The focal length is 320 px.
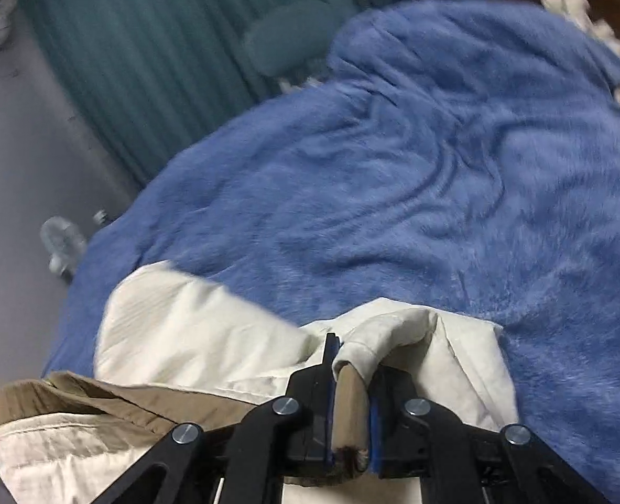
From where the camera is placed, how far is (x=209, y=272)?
0.52m

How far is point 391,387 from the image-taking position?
0.09 meters

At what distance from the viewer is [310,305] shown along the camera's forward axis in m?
0.38

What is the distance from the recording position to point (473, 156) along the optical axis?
395 millimetres

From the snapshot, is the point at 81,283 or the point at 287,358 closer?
the point at 287,358

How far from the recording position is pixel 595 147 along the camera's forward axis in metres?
0.24

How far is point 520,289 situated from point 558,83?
0.33 meters

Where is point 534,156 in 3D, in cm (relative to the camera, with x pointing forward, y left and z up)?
(29.2, -25.0, 11.4)

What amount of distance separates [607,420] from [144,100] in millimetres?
2478

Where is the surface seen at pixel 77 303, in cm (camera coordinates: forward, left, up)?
(75.4, 68.4, -13.6)

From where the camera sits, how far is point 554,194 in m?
0.26

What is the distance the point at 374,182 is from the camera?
45.5 cm

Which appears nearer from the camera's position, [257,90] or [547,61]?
[547,61]

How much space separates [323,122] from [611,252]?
0.53 m

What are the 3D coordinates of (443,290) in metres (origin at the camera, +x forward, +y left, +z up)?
(0.291, -0.128, -0.037)

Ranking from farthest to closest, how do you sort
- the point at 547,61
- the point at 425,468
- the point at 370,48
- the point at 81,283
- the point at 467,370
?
the point at 81,283 > the point at 370,48 > the point at 547,61 > the point at 467,370 > the point at 425,468

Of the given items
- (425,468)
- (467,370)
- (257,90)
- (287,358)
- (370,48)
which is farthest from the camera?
(257,90)

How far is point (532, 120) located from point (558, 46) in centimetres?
19.3

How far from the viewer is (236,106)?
1.97 m

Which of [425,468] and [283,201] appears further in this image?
[283,201]

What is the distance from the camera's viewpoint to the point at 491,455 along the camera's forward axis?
0.188 feet

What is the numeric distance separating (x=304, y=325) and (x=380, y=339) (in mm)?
267

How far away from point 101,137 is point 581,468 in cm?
271.5
